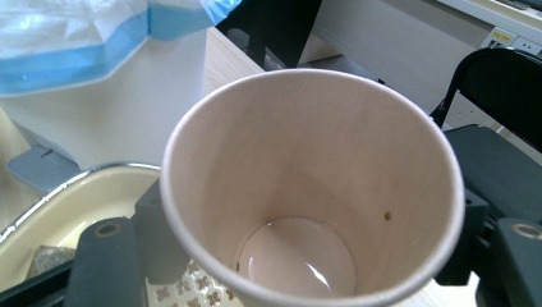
Which one is more in the foreground, the cup located at column 307, row 186 or the smooth bin wall located at column 129, row 108? Answer in a sentence.

Of the cup located at column 307, row 186 and the smooth bin wall located at column 129, row 108, the shallower in depth is the cup.

Work out how far point column 30, row 271 is from the camera's viewpoint. Answer in a sentence.

Point column 30, row 271 sits 146 millimeters from the camera.

Point column 87, row 182: less than 90 millimeters from camera? (Y/N)

N

Given 300 millimeters, is point column 35, row 250 nearer the camera than that? (Y/N)

Y

Next: point column 332, row 119 or point column 286, row 193, which is closer to the camera? Answer in a sentence.

Comparing point column 332, row 119 and point column 286, row 193, the smaller distance from the camera belongs to point column 332, row 119.

From where this photo was taken, how far away is point column 496, row 206? Answer in a sentence.

Point column 496, row 206 is at a depth of 725 millimeters.

What's the depth to point column 251, row 51? Answer in a sentence.

Point column 251, row 51 is at a depth of 1687 millimeters.

